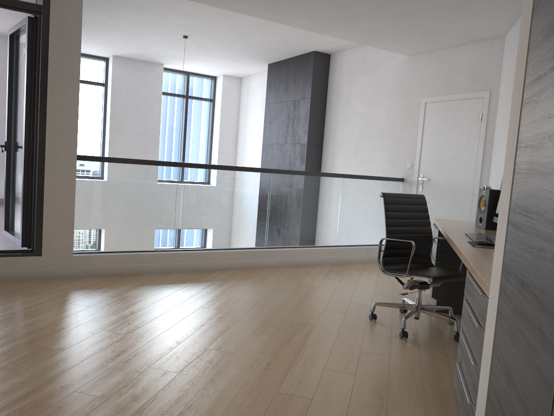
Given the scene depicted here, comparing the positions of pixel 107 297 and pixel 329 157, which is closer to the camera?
pixel 107 297

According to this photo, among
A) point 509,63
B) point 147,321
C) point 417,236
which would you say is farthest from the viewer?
point 509,63

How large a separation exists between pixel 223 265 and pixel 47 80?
239cm

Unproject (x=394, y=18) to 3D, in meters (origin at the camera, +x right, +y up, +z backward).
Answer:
(1.18, 1.91, -4.85)

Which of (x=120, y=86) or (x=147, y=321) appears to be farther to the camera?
(x=120, y=86)

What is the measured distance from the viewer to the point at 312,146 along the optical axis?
25.7 ft

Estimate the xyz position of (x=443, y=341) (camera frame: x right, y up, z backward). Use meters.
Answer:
(1.17, -0.93, -3.36)

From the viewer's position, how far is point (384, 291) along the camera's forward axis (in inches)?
184

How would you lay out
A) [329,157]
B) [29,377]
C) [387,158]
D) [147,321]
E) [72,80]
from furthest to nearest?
[329,157]
[387,158]
[72,80]
[147,321]
[29,377]

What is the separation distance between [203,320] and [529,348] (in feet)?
8.30

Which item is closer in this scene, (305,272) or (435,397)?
(435,397)

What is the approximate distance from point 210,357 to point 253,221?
2.62 meters

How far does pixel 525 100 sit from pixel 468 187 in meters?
4.24

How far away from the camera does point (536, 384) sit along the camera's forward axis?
112cm

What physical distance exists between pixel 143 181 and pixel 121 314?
5.23 ft

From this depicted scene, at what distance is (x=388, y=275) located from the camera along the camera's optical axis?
11.5ft

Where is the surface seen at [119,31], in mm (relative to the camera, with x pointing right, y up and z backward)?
(-2411, 2702, -7360)

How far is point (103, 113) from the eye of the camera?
9.56 metres

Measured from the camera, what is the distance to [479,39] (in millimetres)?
5329

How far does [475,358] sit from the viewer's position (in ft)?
6.25

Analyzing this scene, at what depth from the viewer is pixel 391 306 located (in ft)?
12.1

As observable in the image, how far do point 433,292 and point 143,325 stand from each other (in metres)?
2.39

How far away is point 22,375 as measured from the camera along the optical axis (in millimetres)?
2400
